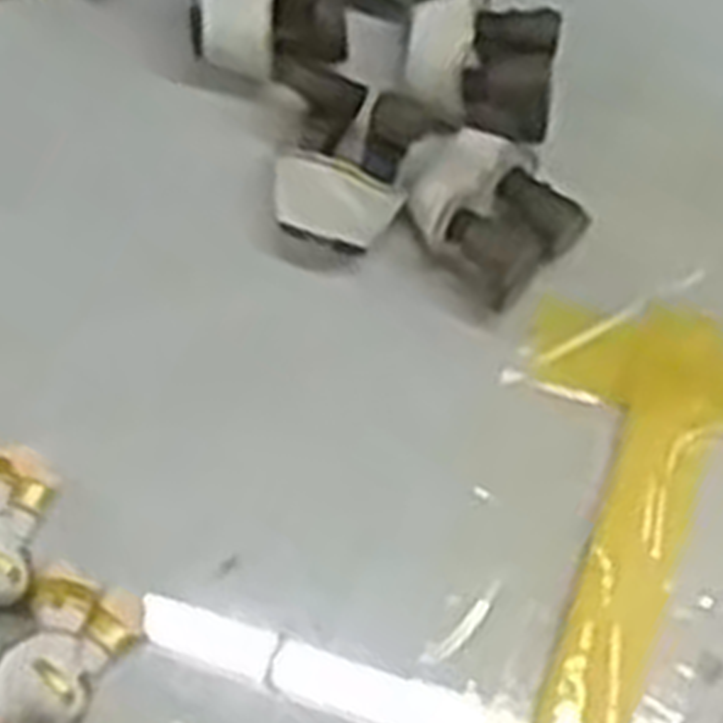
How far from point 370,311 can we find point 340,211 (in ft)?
0.063

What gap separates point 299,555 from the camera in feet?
1.029

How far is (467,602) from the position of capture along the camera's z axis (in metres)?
0.312

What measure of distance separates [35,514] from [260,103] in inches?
3.37

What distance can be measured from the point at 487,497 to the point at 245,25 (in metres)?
0.090

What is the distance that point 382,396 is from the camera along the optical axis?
324 mm

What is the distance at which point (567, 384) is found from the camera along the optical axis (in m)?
0.323

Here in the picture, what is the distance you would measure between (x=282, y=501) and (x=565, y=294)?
61 mm

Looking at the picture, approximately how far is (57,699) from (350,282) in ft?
0.293

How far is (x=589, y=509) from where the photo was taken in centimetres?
31.6

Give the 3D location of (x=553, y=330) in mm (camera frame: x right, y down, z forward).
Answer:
(33, -5, 326)

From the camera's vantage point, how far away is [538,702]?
305 millimetres

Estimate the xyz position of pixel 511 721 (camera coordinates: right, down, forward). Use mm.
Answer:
(25, 59, 304)

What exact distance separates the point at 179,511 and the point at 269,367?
3.0 centimetres

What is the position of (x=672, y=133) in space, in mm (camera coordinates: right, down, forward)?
(56, -41, 341)

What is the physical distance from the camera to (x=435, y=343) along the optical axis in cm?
32.6

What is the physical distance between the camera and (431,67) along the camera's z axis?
326 mm

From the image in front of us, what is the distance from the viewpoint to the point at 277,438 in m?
0.321
